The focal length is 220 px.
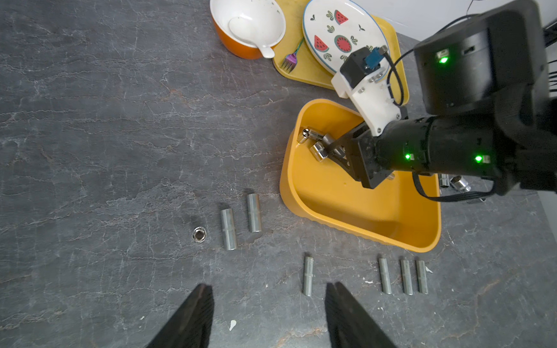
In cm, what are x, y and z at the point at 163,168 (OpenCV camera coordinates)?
(-14.9, -0.7, 27.2)

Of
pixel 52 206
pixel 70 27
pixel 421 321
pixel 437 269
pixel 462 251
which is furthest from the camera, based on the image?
pixel 462 251

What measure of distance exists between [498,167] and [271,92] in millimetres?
292

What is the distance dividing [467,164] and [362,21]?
42.0 cm

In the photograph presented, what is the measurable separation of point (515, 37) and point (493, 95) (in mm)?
36

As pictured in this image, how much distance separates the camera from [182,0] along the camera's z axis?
0.353 m

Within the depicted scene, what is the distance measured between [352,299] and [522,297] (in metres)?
0.596

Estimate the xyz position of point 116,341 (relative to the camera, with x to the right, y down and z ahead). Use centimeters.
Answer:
(-16.5, 16.0, 21.3)

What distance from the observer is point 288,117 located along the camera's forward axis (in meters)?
0.363

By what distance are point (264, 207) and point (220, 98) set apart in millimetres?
171

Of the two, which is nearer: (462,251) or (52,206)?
(52,206)

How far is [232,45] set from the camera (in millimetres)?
317

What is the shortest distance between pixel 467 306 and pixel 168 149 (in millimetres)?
538

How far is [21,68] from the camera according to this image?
0.804 feet

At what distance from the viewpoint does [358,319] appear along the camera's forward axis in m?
0.071

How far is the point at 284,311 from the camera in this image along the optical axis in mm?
278

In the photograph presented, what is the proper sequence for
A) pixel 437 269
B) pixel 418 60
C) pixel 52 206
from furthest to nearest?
pixel 437 269
pixel 52 206
pixel 418 60

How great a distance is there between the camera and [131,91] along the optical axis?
28.4 cm

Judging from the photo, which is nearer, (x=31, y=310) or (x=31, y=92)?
(x=31, y=310)

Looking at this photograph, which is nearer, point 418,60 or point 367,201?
point 418,60

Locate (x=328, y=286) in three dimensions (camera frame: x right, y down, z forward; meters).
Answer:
(0.021, 0.044, 0.092)

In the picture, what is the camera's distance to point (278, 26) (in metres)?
0.344

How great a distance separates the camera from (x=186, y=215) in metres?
0.267
